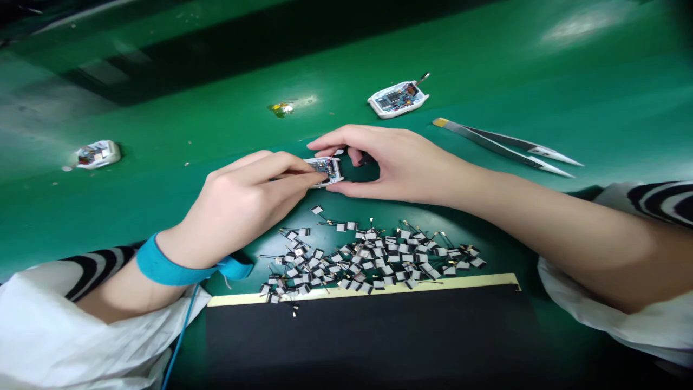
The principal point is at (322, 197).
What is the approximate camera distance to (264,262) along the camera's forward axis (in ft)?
0.528

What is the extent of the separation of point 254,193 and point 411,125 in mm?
178

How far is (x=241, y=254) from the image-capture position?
16.0 centimetres

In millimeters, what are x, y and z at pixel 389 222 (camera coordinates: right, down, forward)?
(61, 30, 152)

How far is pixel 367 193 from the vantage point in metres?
0.134

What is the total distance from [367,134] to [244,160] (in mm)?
85

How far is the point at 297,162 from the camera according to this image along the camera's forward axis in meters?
0.122

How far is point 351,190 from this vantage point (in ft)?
0.461

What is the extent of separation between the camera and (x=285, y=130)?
19.0 cm

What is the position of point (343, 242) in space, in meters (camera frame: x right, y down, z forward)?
(0.020, 0.055, 0.158)

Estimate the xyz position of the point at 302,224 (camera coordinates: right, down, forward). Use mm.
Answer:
(-19, 34, 163)

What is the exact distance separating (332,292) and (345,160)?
15.8 centimetres

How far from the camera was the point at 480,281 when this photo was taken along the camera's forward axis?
13.3 cm

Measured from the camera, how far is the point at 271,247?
0.536ft

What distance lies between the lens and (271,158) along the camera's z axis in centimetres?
11.0

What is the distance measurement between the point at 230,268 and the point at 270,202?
10.3cm

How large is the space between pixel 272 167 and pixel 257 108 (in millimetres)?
147
